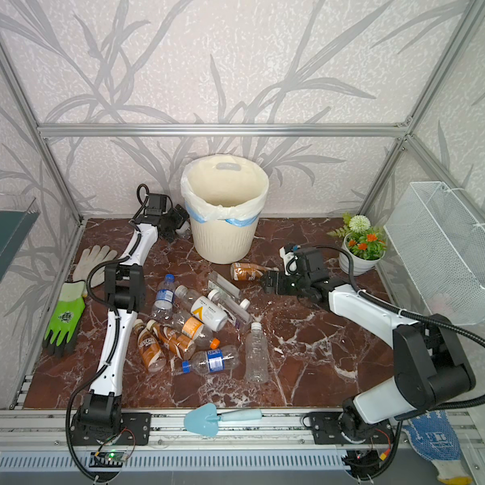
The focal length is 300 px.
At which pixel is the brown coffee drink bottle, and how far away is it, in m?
(239, 271), 1.001 m
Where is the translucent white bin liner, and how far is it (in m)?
(238, 186), 1.067 m
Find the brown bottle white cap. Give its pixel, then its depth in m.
(150, 346), 0.842 m
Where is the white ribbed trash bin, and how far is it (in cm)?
(224, 204), 85.7 cm
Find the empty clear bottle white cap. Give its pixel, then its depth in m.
(256, 336), 0.891 m
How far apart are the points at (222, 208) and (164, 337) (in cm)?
40.6
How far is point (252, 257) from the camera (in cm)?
111.5
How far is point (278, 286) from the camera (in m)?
0.822
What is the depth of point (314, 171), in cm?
113.3
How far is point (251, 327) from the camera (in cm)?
89.7
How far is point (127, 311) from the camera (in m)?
0.739
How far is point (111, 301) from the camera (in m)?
0.745
